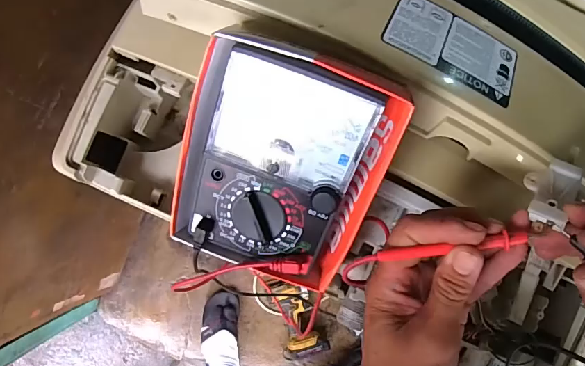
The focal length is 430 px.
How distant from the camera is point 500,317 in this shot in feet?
1.088

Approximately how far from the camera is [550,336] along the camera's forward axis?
323mm

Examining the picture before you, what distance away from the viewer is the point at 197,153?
0.282 m

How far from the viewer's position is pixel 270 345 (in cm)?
117.9

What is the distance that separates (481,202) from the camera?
308mm

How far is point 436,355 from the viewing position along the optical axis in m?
0.216

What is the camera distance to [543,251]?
22.4 centimetres

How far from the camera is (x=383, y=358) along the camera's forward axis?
230 millimetres
